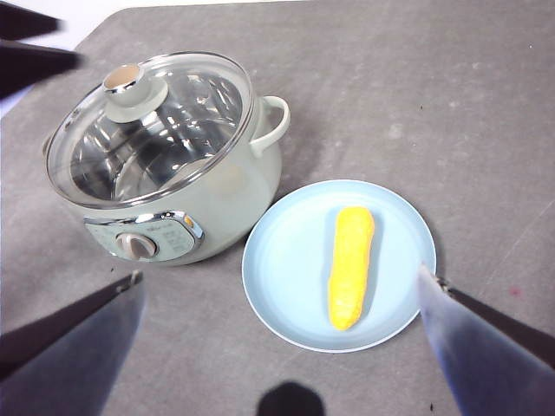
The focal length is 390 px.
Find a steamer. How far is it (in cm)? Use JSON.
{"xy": [174, 185], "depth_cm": 36.1}
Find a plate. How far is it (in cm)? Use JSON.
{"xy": [286, 261], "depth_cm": 43.8}
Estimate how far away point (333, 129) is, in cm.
54.9
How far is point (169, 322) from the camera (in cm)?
43.2
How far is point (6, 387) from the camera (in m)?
0.07
